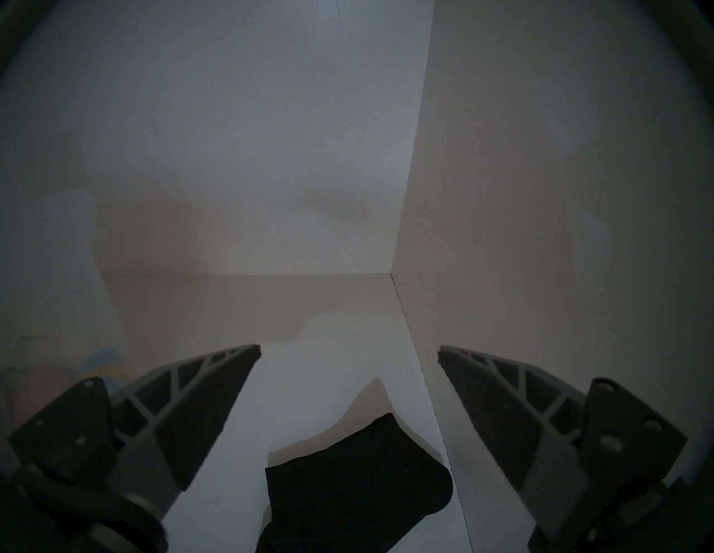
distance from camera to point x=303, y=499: 226 mm
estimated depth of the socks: 244 mm
